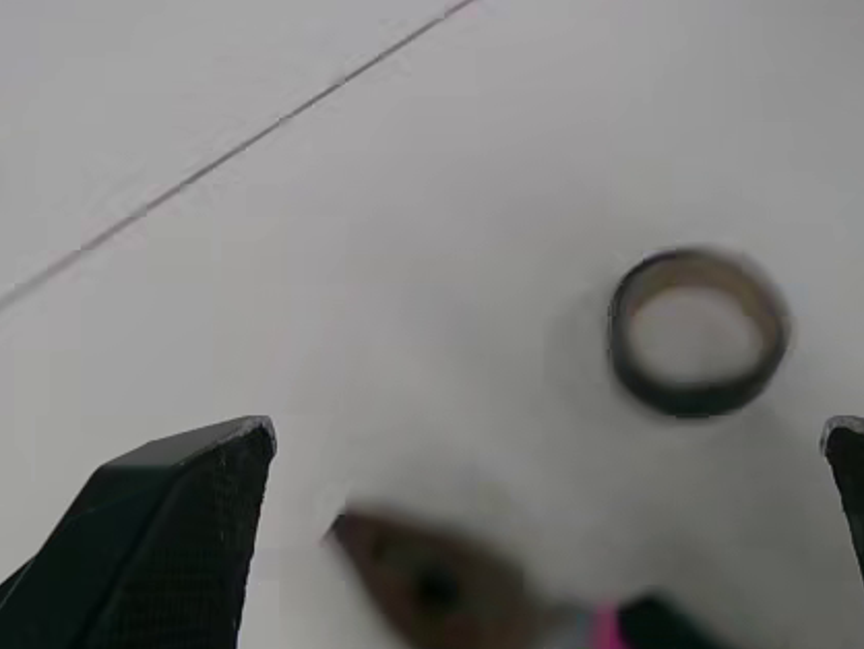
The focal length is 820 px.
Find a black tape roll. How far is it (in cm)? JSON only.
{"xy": [687, 267], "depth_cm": 20.1}
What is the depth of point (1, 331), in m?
0.215
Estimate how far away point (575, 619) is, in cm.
15.7
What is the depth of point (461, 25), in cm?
25.6
